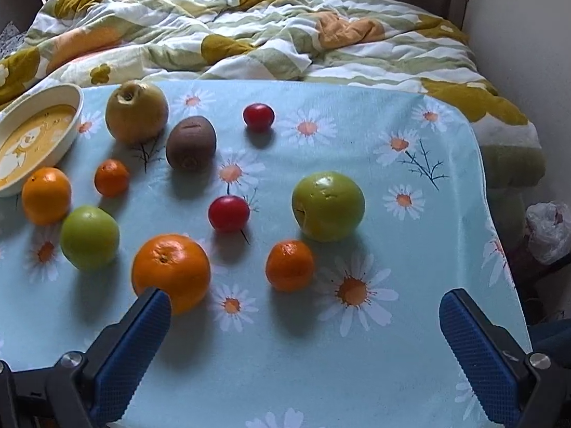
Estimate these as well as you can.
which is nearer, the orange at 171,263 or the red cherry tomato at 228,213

The nearer one is the orange.

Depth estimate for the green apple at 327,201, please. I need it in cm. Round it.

22 centimetres, roughly.

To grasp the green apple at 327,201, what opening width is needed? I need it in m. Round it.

About 0.05 metres, judging by the image.

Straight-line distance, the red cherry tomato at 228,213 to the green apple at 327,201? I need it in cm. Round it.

It comes to 8 centimetres.

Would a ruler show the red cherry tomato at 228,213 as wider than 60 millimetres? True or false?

false

